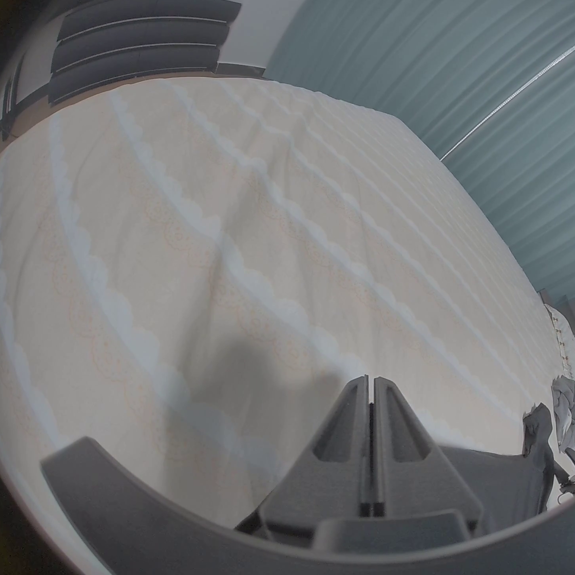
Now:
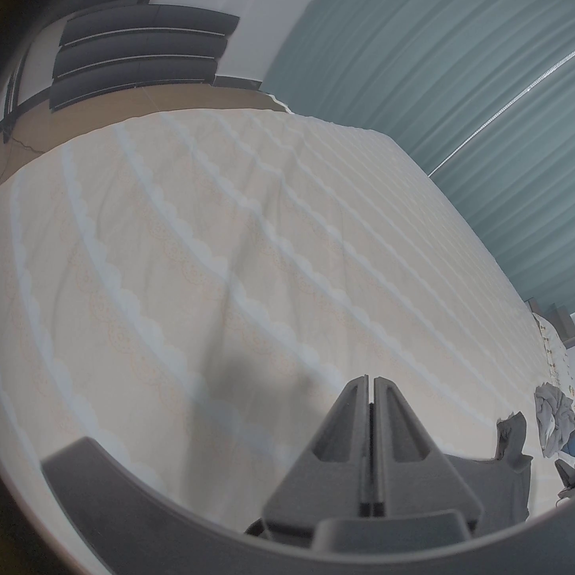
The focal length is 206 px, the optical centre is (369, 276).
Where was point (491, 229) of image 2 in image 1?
[503, 216]
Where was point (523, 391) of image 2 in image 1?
[542, 383]
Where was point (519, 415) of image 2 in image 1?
[542, 407]
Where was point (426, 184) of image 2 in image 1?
[439, 167]
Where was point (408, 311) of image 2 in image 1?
[435, 293]
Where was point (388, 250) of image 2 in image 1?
[409, 226]
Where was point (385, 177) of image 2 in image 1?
[399, 155]
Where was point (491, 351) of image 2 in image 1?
[514, 340]
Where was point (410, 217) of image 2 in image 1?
[428, 196]
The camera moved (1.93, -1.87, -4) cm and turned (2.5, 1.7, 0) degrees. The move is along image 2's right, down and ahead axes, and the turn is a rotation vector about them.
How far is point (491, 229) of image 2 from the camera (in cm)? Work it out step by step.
Same point in image 1: (503, 216)
Lens distortion: too large to triangulate
Depth by eye ≈ 134.0 cm
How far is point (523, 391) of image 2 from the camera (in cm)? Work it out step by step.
Same point in image 1: (542, 383)
Lens distortion: too large to triangulate
Depth by eye ≈ 46.4 cm
